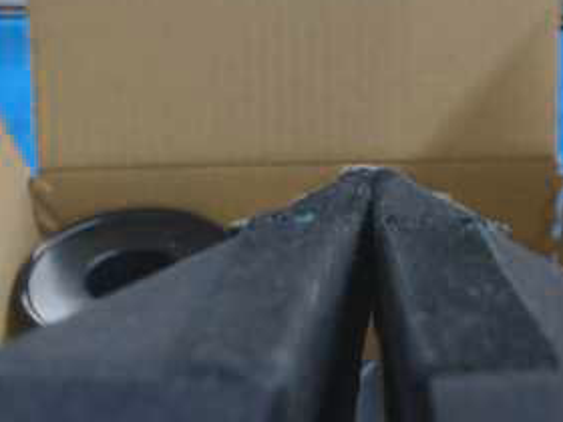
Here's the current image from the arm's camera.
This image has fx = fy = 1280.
Input: Give me the depth of the point at (169, 248). Tell me briefly.
Output: Around 48.1 centimetres.
Input: In this picture, how far from the camera is the point at (49, 175)? Tell me briefly.
Output: Depth: 50.6 centimetres.
Input: Let me know the depth of the point at (236, 308). Tell me briefly.
Output: Somewhere near 9.5 centimetres.
Input: how far the point at (61, 406) from the point at (49, 175)
Answer in a sentence.
Output: That's roughly 43.9 centimetres.
Input: How far does the point at (527, 129) sit from the point at (541, 342)? Tell me briefly.
Output: Roughly 41.7 centimetres in a straight line.
Input: Distance of the point at (527, 129) from the lens? Tell me briefly.
Output: Looks like 49.3 centimetres.
